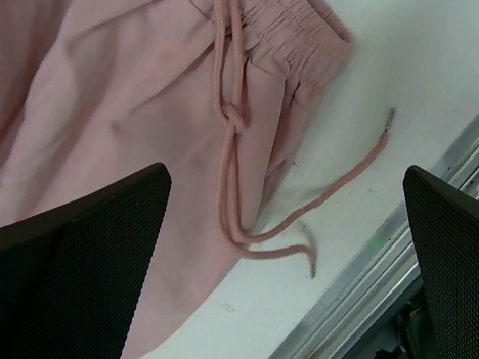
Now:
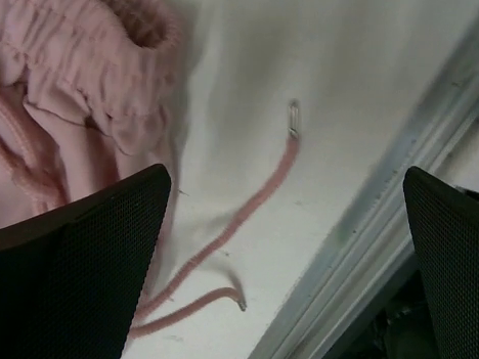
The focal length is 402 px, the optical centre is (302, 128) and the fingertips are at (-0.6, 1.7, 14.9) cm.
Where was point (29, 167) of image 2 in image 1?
[233, 104]
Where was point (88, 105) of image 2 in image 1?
[290, 72]
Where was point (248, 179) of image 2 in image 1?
[344, 161]
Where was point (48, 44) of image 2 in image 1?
[280, 31]
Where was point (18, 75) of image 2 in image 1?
[253, 46]
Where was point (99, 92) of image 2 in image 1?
[302, 65]
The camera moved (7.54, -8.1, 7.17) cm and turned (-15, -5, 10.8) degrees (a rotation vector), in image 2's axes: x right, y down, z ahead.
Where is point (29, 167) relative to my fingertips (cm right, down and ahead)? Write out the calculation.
In image 1: (233, 104)
Lens distortion: small
With the camera's turn undone = (233, 104) rotated by (15, 5, -10.8) degrees = (253, 7)
Shift in x = 253 - 29 = 224 px
Pixels from centre = 253 - 302 = -49 px
Depth = (focal length × move right - pixels from centre × move ahead) / shift = (402 × 7.54 - (-49) × 7.17) / 224 = (3031.08 - (-351.33)) / 224 = 3382.41 / 224 = 15.1 cm
Right of the camera = (x - centre x) × depth / focal length = (29 - 302) × 15.1 / 402 = -10.3 cm
Down from the camera = (y - centre y) × depth / focal length = (167 - 128) × 15.1 / 402 = 1.5 cm
From the fingertips = (right, down, depth) - fingertips = (-10.3, 1.5, 15.1) - (-0.6, 1.7, 14.9) = (-9.7, -0.2, 0.2) cm
Between the fingers? no
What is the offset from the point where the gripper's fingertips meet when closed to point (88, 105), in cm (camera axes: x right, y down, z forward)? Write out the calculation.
In image 1: (290, 72)
Lens distortion: small
With the camera's turn undone = (290, 72) rotated by (15, 5, -10.8) degrees = (304, -41)
Shift in x = 304 - 88 = 216 px
Pixels from centre = 304 - 302 = 2 px
Depth = (focal length × move right - pixels from centre × move ahead) / shift = (402 × 7.54 - 2 × 7.17) / 216 = (3031.08 - 14.34) / 216 = 3016.74 / 216 = 14.0 cm
Right of the camera = (x - centre x) × depth / focal length = (88 - 302) × 14.0 / 402 = -7.5 cm
Down from the camera = (y - centre y) × depth / focal length = (105 - 128) × 14.0 / 402 = -0.8 cm
From the fingertips = (right, down, depth) - fingertips = (-7.5, -0.8, 14.0) - (-0.6, 1.7, 14.9) = (-6.9, -2.5, -0.9) cm
Between the fingers? no
